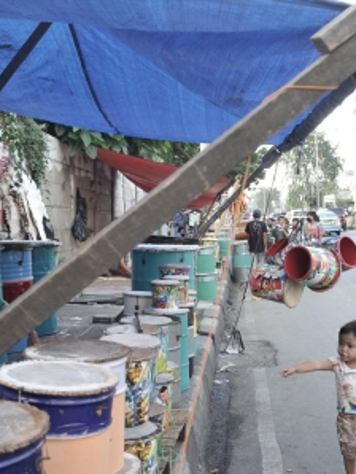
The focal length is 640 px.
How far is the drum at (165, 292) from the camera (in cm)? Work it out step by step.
Endpoints: (165, 279), (165, 308)
Real size: about 22.6 cm
Size in pixels = 308 - 279 = 29 px
Depth = focal length * real size / size in pixels = 640 * 22.6 / 29 = 498.8 cm
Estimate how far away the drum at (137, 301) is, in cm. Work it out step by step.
Endpoints: (123, 302), (152, 302)
Real size: about 22.6 cm
Size in pixels = 152 - 123 = 29 px
Depth = focal length * real size / size in pixels = 640 * 22.6 / 29 = 498.8 cm
